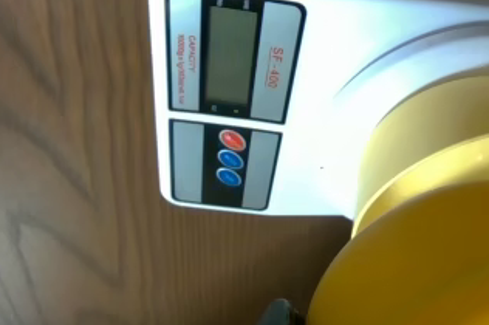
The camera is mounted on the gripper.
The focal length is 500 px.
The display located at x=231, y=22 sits 8.0 inches from the camera.
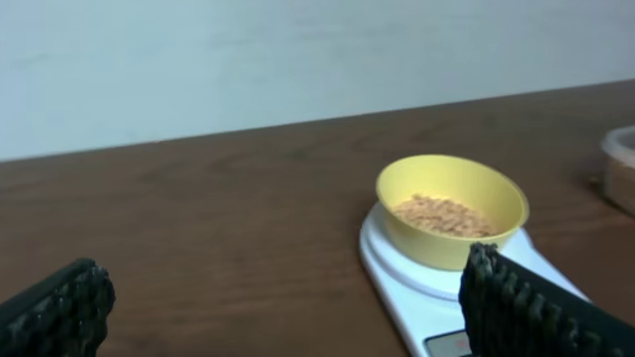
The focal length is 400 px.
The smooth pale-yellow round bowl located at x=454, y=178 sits 15.2 inches from the camera.
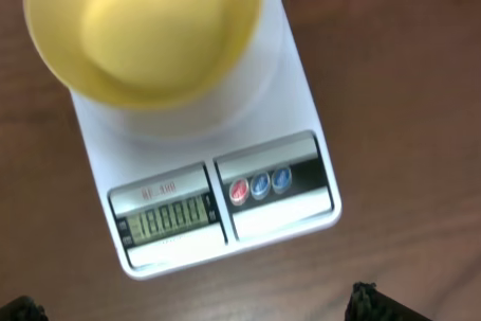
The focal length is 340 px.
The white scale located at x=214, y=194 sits 8.9 inches from the camera.
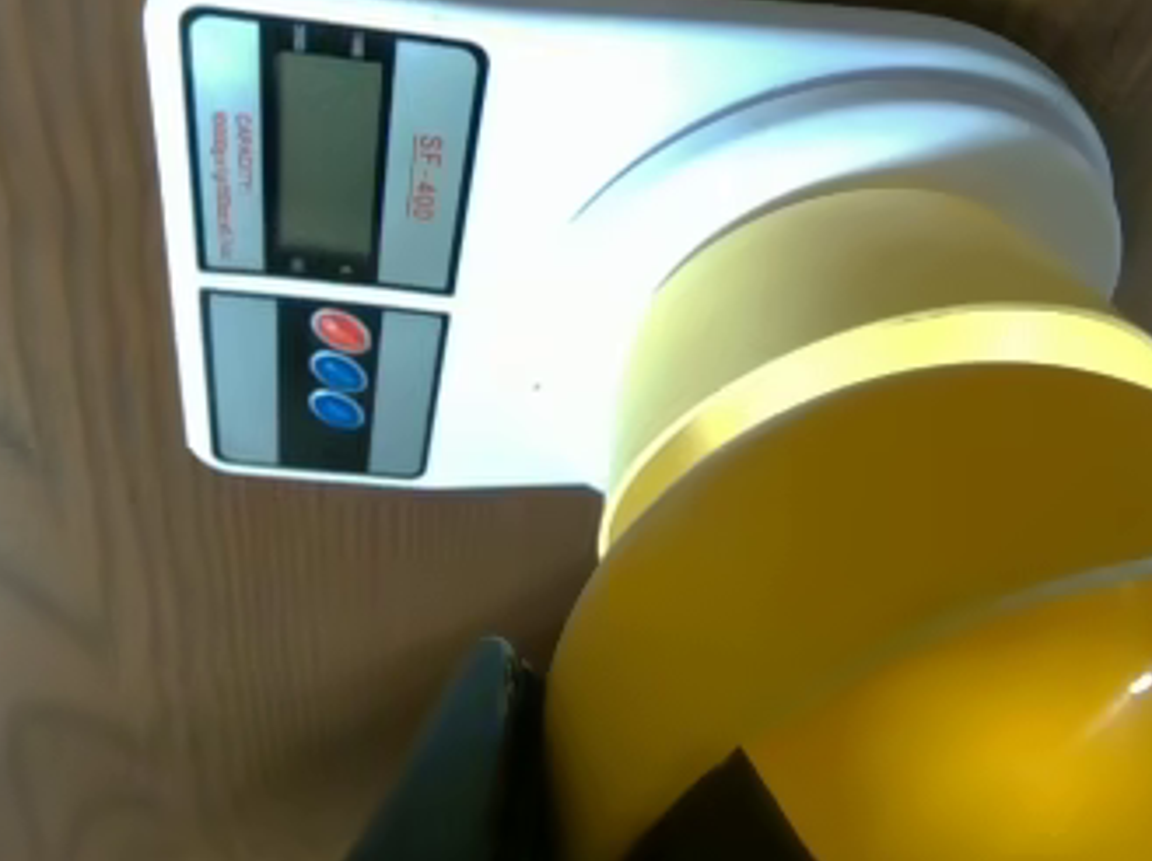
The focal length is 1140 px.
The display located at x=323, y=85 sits 8.4 inches from the camera.
